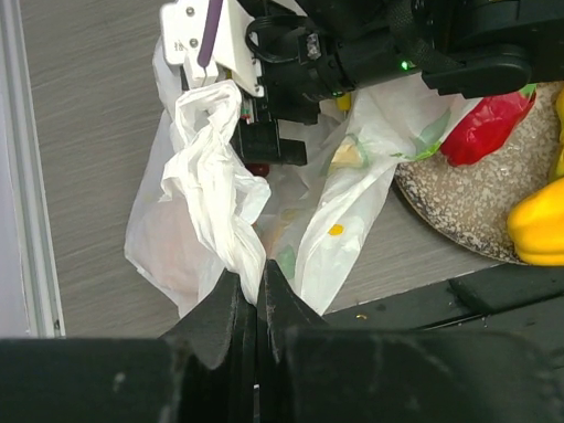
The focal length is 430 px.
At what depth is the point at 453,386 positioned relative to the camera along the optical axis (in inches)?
1.29

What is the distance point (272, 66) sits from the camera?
30.6 cm

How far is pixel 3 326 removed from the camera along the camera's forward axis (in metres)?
0.48

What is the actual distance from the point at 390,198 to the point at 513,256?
0.413 ft

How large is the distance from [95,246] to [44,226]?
0.247 feet

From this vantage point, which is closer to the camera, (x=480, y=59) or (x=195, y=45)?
(x=480, y=59)

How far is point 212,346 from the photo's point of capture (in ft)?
0.25

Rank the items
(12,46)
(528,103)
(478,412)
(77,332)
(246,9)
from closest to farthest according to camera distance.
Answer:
(478,412)
(246,9)
(528,103)
(77,332)
(12,46)

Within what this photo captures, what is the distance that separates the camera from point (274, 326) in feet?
0.28

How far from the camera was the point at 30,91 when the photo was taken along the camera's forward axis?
53.5cm

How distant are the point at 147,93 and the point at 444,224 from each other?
0.36 m

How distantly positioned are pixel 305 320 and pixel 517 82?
0.708ft

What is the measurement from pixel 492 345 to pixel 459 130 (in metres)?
0.38

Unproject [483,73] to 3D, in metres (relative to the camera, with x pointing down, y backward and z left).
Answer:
(-0.075, -0.239, -0.110)

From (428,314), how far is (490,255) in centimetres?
8.4

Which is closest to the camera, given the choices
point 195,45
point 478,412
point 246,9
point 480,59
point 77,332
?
point 478,412

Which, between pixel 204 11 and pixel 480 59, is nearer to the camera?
pixel 480 59

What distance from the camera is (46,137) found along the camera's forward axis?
514mm

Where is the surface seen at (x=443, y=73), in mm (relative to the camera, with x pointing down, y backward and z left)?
(-79, -249, -92)

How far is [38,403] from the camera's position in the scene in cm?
3.1

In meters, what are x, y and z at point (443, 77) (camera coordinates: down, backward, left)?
(-0.077, -0.251, -0.092)

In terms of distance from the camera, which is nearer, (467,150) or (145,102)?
(467,150)

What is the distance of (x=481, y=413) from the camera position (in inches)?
1.24
